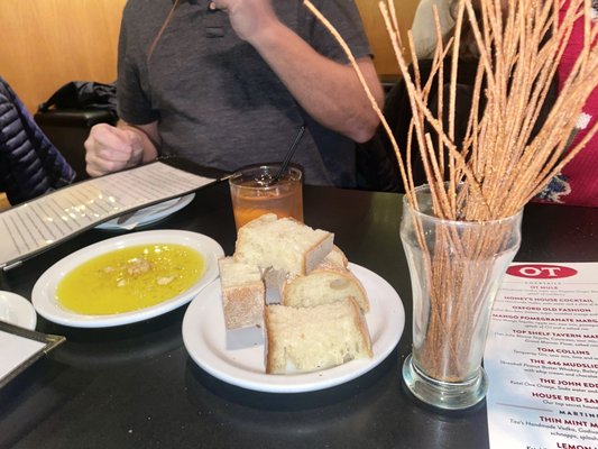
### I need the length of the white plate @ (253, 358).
around 7.0in

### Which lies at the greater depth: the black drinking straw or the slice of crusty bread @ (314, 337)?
the black drinking straw

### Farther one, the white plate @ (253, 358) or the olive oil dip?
the olive oil dip

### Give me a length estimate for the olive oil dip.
around 6.0in

